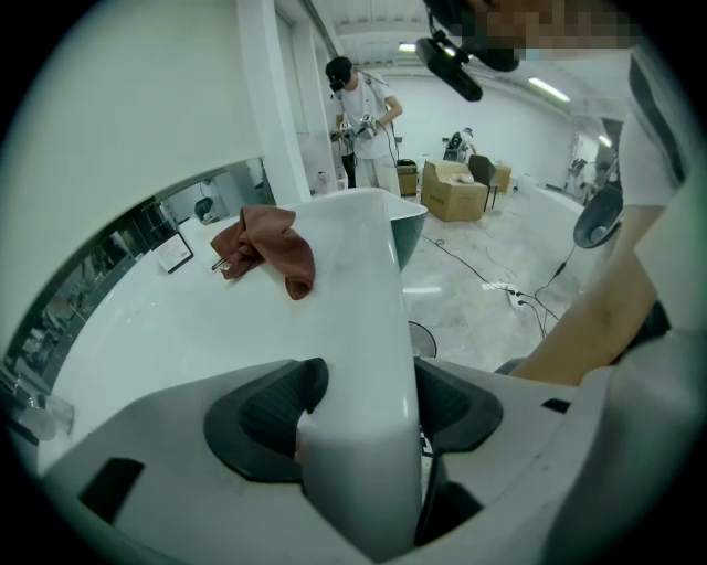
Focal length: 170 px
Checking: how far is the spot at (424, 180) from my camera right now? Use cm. 206.4 centimeters
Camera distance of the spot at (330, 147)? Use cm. 158.3 centimeters
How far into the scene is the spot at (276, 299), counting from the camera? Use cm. 15.0 centimeters
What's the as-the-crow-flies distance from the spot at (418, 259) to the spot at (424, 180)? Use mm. 1497 millimeters
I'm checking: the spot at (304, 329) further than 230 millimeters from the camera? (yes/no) no
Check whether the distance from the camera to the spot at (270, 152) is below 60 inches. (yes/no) yes
